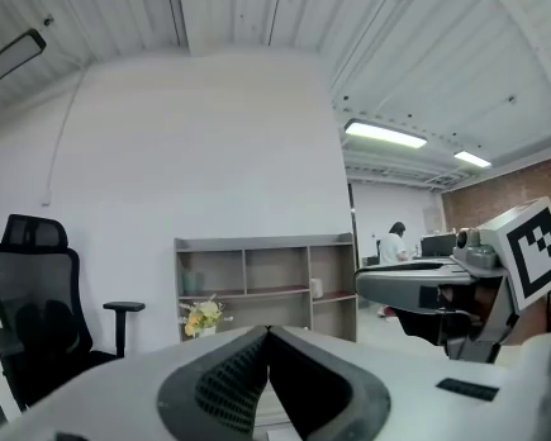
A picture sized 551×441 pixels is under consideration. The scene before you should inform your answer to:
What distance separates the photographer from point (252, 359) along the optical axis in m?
0.082

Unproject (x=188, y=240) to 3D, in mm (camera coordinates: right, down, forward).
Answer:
(-444, 97, 911)

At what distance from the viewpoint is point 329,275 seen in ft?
3.342

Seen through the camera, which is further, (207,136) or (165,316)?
(207,136)

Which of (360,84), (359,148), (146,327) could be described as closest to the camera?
(146,327)

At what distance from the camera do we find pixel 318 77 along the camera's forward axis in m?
1.301

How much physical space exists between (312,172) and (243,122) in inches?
20.38

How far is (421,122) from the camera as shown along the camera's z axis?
2.261 metres

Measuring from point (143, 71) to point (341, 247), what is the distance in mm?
1834

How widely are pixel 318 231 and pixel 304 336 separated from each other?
39.32 inches

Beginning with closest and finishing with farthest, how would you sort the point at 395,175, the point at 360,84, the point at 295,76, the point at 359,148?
1. the point at 295,76
2. the point at 360,84
3. the point at 359,148
4. the point at 395,175

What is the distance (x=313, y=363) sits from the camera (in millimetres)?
66

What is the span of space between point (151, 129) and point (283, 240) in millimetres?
1028

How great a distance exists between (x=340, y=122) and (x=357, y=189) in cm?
223.2

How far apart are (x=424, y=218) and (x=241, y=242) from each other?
18.567 ft

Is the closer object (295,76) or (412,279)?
(412,279)

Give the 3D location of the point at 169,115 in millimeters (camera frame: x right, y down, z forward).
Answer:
(-649, -660, 1016)

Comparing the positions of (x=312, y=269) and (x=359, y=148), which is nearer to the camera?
(x=312, y=269)

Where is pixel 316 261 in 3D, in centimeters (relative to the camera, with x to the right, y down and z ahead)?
(22.2, 22.3, 101.5)

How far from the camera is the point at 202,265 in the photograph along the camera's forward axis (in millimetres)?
910

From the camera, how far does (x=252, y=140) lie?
108.7 cm

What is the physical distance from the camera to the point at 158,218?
2.974 feet

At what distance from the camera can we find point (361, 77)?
5.446 ft
